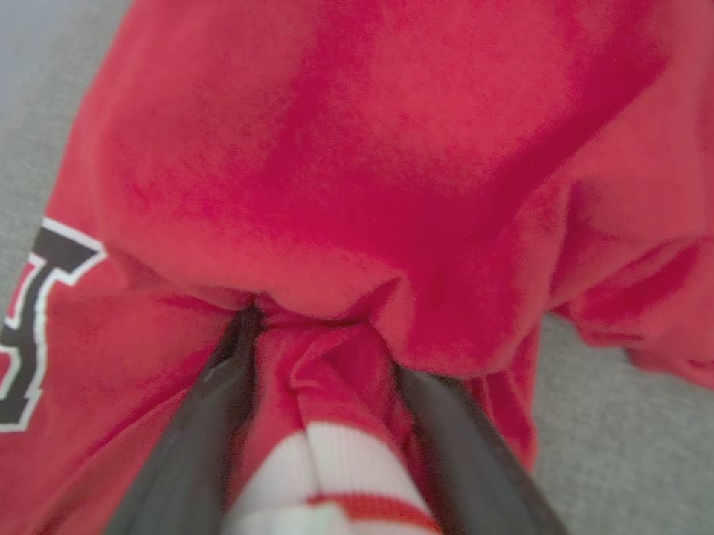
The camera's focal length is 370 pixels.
> what is distance between the surface at 540,413 and the surface at 24,174
Roughly is fine. Tell me briefly.
Straight line: 13 centimeters.
> what is distance between the surface at 706,411 and the surface at 34,168
Roughly is fine. Tell me briefly.
Straight line: 16 centimeters.
> what is distance between the surface at 556,487 and the surface at 594,404
Roughly is fine. Tell me briefly.
Straight line: 2 centimeters.
